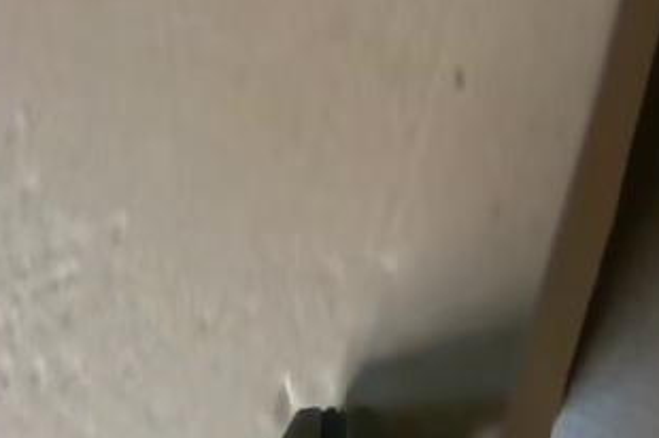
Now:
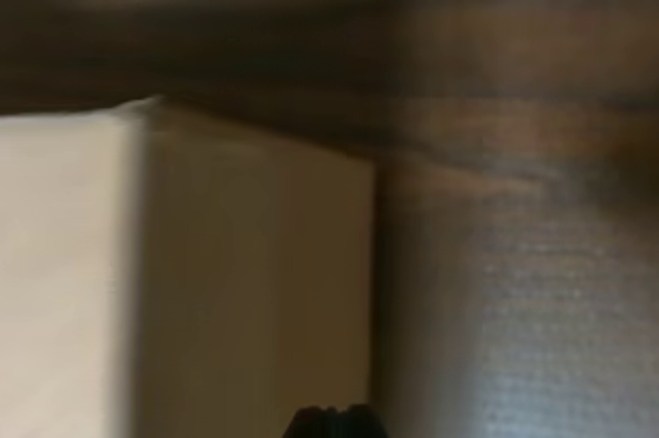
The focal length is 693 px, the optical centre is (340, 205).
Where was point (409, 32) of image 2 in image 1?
out of view
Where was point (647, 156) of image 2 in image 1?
out of view
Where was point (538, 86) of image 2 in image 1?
out of view
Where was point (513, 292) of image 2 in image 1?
out of view
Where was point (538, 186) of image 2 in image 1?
out of view
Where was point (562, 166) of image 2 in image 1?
out of view
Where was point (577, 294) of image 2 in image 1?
out of view
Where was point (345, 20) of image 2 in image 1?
out of view
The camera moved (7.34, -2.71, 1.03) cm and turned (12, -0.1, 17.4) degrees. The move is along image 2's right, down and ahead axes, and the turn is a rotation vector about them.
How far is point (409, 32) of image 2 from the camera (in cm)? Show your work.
In image 1: out of view, so can't triangulate
Estimated depth ≈ 18.8 cm
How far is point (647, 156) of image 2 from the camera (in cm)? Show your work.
In image 1: out of view, so can't triangulate
Estimated depth ≈ 16.2 cm
